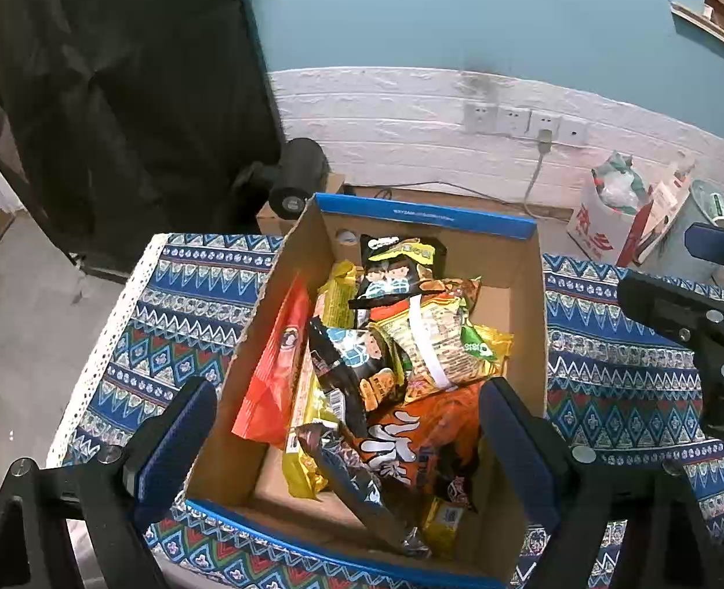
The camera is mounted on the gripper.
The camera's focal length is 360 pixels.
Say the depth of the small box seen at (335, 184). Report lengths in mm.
961 mm.
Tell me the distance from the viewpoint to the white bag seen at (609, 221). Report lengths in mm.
677 mm.
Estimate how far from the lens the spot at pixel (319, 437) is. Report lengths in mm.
215 mm.
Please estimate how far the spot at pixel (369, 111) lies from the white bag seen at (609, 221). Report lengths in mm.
656 mm.
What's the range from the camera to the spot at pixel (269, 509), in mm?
281 mm.
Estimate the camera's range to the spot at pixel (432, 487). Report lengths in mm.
219 mm.
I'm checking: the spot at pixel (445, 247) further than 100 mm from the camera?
Yes.
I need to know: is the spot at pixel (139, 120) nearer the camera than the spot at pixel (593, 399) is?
No.
